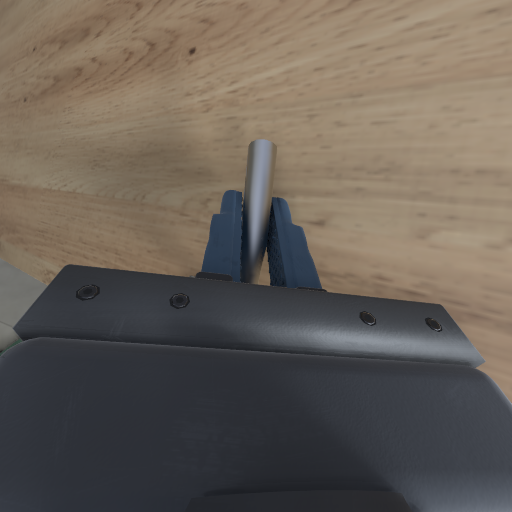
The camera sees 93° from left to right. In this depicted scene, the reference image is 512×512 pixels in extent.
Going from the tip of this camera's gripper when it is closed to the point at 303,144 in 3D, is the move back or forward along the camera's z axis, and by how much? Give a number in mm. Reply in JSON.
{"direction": "forward", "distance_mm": 34}

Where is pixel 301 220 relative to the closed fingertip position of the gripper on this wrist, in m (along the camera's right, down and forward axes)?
(0.035, 0.003, 0.031)

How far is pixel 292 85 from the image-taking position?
0.632ft

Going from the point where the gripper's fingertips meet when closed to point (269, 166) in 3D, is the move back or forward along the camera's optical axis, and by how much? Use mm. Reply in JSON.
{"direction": "back", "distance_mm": 18}

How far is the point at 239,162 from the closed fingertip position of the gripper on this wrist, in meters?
0.082

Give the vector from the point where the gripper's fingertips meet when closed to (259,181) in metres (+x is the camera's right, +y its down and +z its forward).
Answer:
(0.003, -0.010, -0.021)

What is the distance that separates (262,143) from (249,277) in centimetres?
7.3

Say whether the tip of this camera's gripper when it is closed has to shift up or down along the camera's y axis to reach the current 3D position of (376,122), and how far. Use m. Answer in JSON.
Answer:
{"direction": "up", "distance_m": 0.059}

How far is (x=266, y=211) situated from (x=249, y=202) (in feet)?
0.033

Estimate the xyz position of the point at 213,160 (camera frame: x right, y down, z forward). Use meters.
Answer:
(-0.040, -0.089, 0.226)

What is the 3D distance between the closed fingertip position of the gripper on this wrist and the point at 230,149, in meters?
0.097

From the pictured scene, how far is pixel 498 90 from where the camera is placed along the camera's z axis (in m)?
0.132

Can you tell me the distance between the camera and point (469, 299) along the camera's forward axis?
0.131m

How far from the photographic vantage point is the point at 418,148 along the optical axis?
0.148 metres

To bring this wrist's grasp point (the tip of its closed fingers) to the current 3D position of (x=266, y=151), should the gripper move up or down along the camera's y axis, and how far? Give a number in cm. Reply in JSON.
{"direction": "up", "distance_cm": 2.7}

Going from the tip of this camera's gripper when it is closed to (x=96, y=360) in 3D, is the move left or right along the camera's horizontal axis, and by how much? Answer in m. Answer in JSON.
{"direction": "left", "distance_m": 0.028}

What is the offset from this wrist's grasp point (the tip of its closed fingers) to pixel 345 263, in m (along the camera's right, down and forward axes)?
(0.062, 0.034, 0.013)

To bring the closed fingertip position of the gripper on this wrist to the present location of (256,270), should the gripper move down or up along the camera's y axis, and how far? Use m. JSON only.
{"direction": "down", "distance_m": 0.037}

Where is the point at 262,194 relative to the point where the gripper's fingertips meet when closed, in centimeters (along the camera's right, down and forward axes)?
(0.5, -0.3, -2.1)
